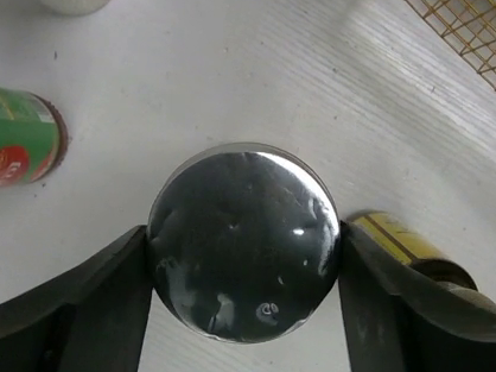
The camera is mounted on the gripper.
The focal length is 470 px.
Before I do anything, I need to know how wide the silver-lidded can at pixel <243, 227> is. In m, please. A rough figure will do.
0.05 m
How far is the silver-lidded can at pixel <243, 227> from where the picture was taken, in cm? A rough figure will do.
13 cm
